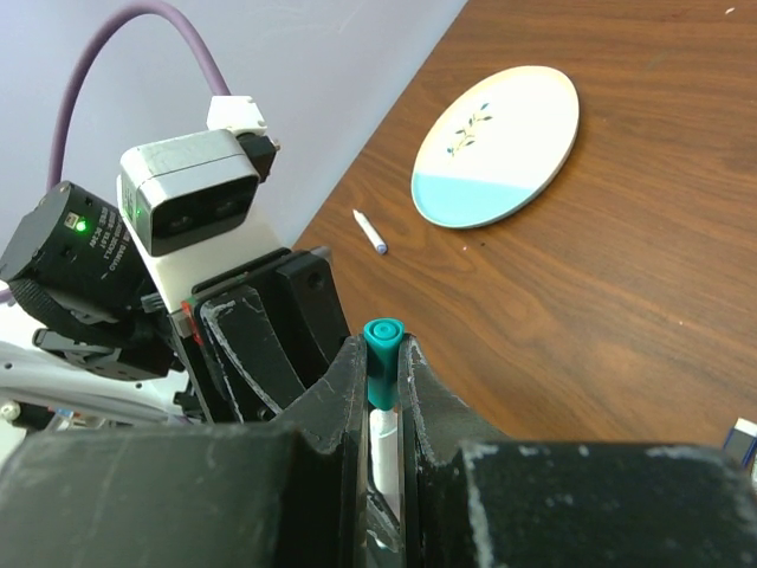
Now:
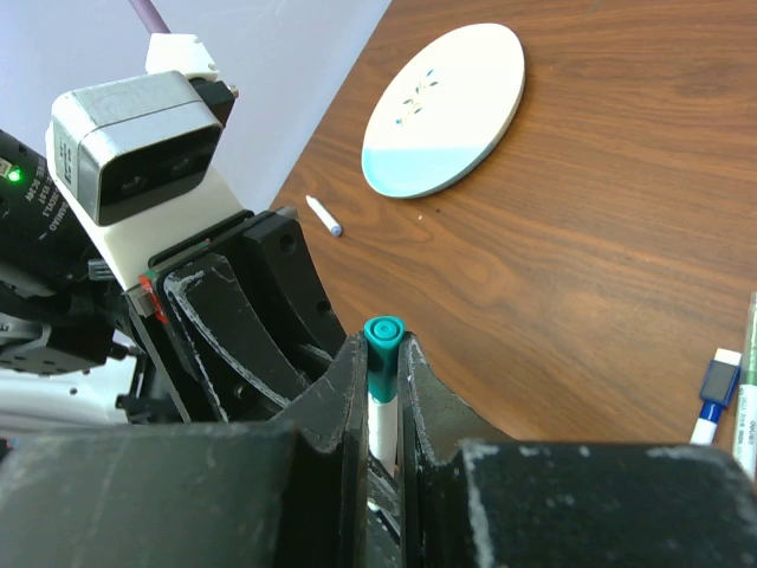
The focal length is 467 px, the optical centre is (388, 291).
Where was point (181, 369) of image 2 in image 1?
moved
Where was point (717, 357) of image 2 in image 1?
[737, 426]
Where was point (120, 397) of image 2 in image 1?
[177, 394]
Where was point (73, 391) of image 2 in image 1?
[139, 383]
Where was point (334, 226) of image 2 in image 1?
[379, 244]
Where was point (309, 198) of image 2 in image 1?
[356, 212]
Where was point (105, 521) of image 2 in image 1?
on the gripper
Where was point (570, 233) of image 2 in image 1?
[609, 286]
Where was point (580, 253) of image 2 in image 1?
[616, 307]
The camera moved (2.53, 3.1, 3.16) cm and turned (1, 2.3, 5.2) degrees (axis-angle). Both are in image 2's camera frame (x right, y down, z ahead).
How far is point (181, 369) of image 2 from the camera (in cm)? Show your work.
Match in image 1: it moved, so can't triangulate
Depth: about 18.9 cm
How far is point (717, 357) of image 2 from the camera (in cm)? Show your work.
Match in image 1: (737, 426)
Lens distortion: small
With the camera's turn undone = (737, 426) rotated by (-1, -2.3, -5.2) degrees = (721, 400)
Parallax in y = 400 - 357 = 43 px
Pixels from centre = 400 - 291 = 109 px
Depth = (focal length * move down - pixels from centre * move ahead) / parallax = (467 * 3.1 - 109 * 3.16) / 43 = (1447.7 - 344.44) / 43 = 1103.26 / 43 = 25.7 cm
